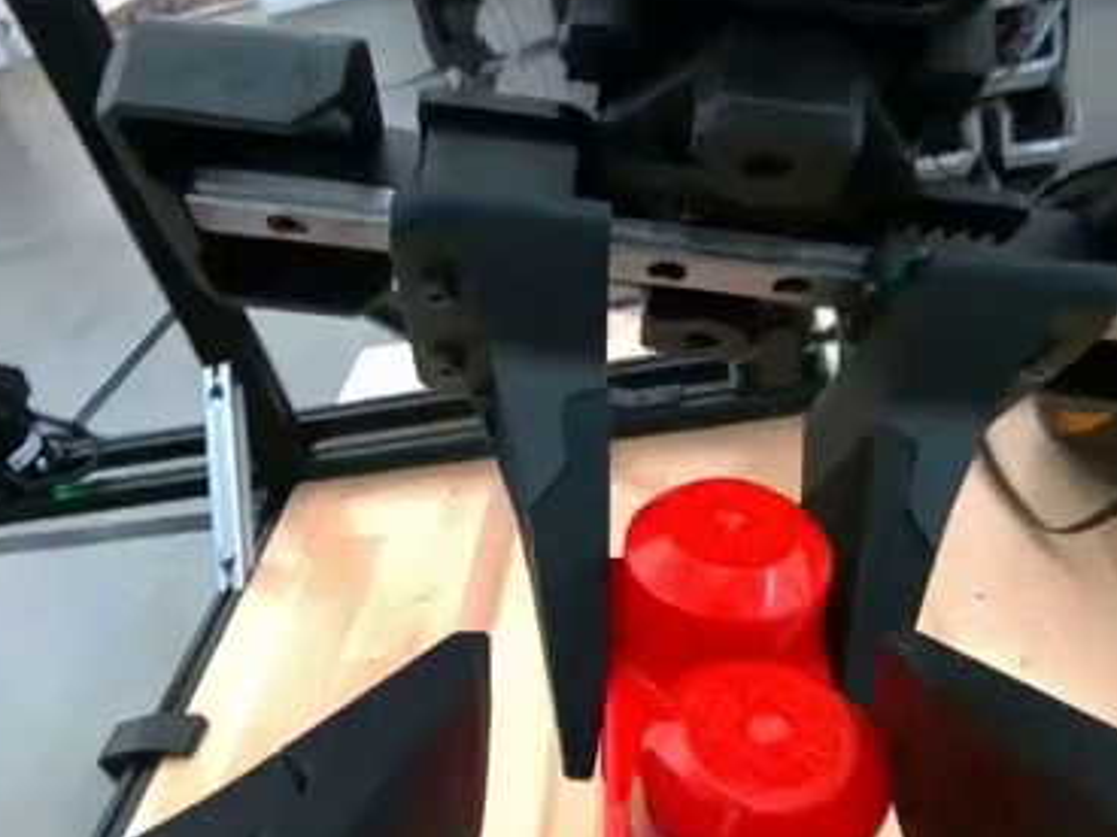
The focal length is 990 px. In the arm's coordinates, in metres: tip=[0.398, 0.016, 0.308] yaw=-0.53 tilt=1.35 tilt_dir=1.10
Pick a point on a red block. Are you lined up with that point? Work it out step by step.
Red block: pixel (748, 796)
Going straight down, the gripper lands at: (681, 672)
Offset right in the picture ≈ 0.005 m
Offset up in the picture ≈ -0.018 m
Picture right, in the arm's axes = (cos(yaw), sin(yaw)) = (cos(-0.53), sin(-0.53)) = (0.863, -0.506)
Picture up, in the arm's axes = (-sin(yaw), cos(yaw)) = (0.506, 0.863)
Move = offset right * picture right + offset up * picture up = 0.005 * (0.863, -0.506) + (-0.018) * (0.506, 0.863) = (-0.005, -0.018) m
New position = tip + move = (0.398, 0.016) + (-0.005, -0.018) = (0.393, -0.002) m
Distance to move = sqrt((-0.005)^2 + (-0.018)^2) = 0.019 m
Lined up (within 0.02 m)? 0.019 < 0.02, so yes
